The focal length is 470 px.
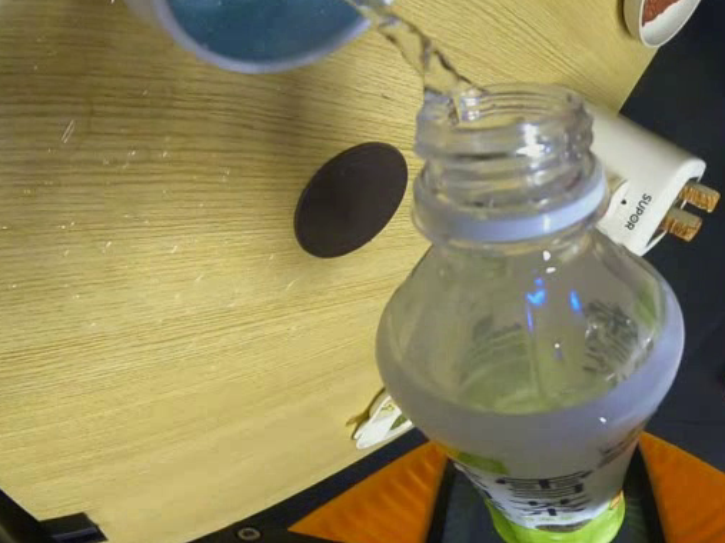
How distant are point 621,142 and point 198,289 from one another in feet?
1.276

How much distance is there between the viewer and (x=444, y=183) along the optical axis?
70mm

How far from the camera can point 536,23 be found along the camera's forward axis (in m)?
0.333

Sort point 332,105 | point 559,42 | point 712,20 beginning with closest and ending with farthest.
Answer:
point 332,105 → point 559,42 → point 712,20

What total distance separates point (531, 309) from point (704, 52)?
0.690m

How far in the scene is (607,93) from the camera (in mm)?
483

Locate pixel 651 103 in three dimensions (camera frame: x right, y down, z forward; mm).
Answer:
(393, -281, 533)

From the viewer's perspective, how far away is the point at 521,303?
0.240 feet

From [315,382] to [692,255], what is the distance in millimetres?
537

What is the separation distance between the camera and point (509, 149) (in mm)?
61

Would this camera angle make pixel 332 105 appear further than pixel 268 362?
No

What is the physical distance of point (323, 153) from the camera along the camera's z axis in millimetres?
329

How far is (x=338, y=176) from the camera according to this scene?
351 mm

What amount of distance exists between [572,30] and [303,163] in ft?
0.964

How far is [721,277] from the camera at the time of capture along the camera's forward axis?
495 mm

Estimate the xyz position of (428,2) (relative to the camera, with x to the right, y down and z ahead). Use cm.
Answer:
(2.7, -20.6, 26.9)

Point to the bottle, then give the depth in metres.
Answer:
(529, 337), 0.072 metres

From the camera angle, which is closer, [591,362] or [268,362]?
[591,362]

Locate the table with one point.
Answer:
(53, 280)
